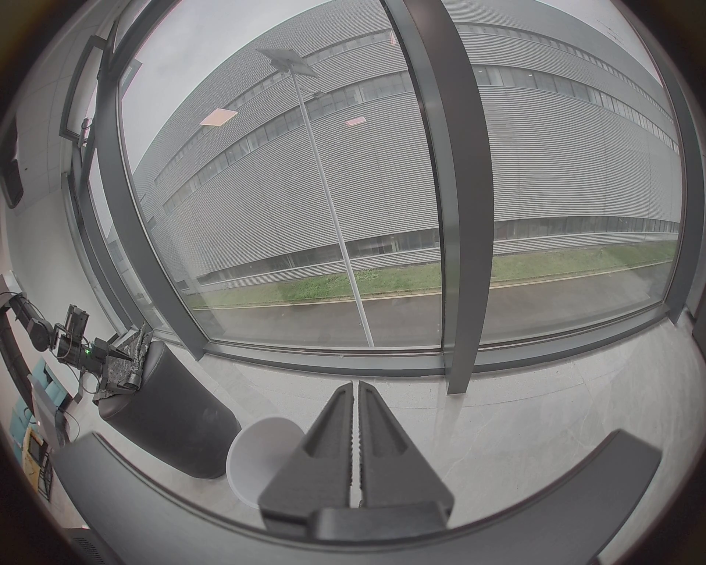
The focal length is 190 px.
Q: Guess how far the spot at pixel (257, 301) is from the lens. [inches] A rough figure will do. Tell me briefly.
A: The range from the camera to the spot at pixel (257, 301) is 31 inches.
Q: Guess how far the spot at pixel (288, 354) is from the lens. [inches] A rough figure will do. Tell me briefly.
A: The range from the camera to the spot at pixel (288, 354) is 34 inches.
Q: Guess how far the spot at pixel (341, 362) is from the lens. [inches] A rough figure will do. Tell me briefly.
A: The range from the camera to the spot at pixel (341, 362) is 29 inches.
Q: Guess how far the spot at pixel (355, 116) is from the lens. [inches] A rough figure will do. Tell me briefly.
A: The range from the camera to the spot at pixel (355, 116) is 15 inches.
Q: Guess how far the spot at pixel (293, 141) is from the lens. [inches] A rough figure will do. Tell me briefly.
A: The range from the camera to the spot at pixel (293, 141) is 17 inches.
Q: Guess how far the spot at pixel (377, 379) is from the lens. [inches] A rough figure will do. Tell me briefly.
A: The range from the camera to the spot at pixel (377, 379) is 27 inches.
